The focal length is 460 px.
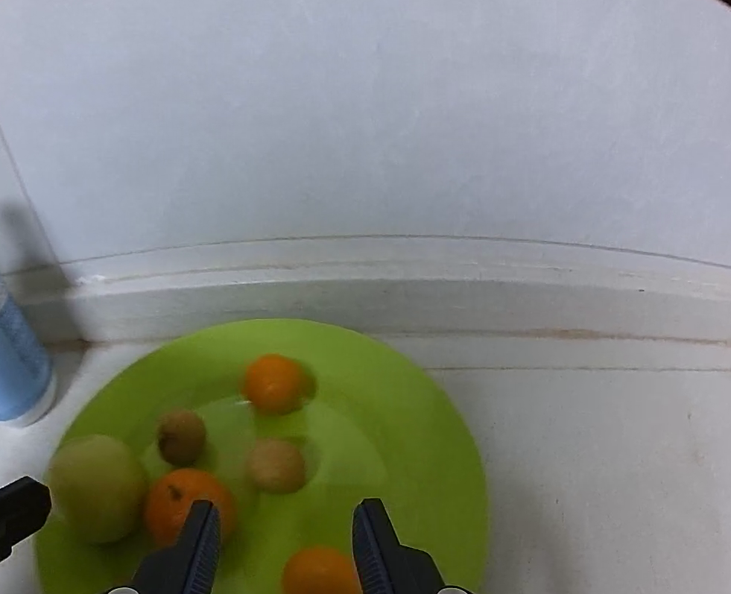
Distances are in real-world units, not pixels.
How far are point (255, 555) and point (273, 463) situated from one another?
0.043 meters

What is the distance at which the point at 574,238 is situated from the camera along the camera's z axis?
269mm

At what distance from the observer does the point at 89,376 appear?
26.2cm

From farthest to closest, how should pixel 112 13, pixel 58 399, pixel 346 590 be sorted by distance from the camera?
pixel 58 399, pixel 112 13, pixel 346 590

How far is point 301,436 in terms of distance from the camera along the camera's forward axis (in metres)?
0.225

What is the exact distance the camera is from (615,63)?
0.196m

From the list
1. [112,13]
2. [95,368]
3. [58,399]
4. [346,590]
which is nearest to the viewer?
[346,590]

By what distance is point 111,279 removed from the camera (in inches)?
10.57

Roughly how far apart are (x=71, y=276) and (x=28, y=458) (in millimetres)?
125

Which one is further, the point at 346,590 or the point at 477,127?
the point at 477,127

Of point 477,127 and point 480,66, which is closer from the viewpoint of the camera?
point 480,66

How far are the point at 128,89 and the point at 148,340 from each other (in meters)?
0.167

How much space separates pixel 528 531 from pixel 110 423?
8.87 inches

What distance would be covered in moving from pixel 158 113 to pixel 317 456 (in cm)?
19.4

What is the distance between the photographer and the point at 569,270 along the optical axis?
274 millimetres

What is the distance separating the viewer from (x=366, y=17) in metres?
0.188

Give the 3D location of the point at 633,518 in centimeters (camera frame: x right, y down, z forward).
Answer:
(14.9, 10.6, 19.5)

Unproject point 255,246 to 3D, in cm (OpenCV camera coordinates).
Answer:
(-6.3, -3.1, 26.5)

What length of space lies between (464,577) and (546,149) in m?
0.215

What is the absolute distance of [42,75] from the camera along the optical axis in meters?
0.180

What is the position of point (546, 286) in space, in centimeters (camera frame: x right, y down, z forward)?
(11.3, -1.0, 27.2)

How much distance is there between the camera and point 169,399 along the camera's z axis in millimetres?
233
